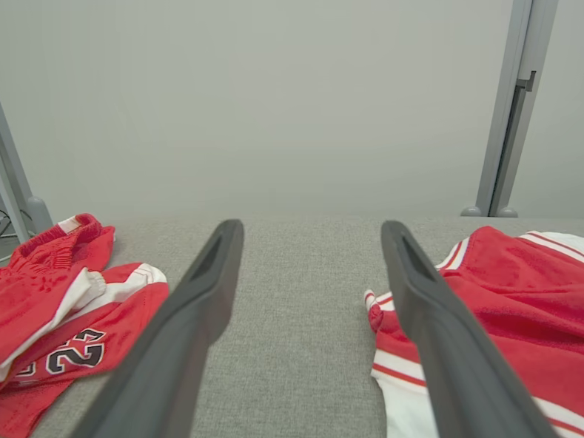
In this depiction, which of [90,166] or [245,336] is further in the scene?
[90,166]

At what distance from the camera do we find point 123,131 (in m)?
0.744

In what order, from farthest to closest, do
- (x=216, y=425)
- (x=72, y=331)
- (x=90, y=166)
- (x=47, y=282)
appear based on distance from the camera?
(x=90, y=166), (x=47, y=282), (x=72, y=331), (x=216, y=425)

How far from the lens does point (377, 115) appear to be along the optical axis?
648 millimetres

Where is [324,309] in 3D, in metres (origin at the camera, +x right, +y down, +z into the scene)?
(0.026, 0.072, 0.287)

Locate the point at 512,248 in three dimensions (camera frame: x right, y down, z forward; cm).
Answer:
(19.4, 2.6, 30.3)

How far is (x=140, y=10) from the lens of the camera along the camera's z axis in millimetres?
630

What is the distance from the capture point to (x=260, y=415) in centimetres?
21.5

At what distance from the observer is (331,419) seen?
209mm

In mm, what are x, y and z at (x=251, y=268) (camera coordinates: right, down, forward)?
(-37, 47, 349)

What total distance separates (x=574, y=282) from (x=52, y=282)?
41.0cm

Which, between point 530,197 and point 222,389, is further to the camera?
point 530,197

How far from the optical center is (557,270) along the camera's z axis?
0.279m

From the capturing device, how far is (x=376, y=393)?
0.717 feet

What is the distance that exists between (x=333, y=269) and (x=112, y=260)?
0.228 m

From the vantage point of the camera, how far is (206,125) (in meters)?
0.711

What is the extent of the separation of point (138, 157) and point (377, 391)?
699 mm

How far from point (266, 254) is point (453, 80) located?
1.550ft

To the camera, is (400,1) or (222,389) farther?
(400,1)

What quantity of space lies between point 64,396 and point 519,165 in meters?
0.736

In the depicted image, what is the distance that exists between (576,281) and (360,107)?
46.8 centimetres

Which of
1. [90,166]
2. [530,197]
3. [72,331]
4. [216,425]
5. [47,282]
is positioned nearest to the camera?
[216,425]

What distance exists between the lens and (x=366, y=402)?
21.4cm
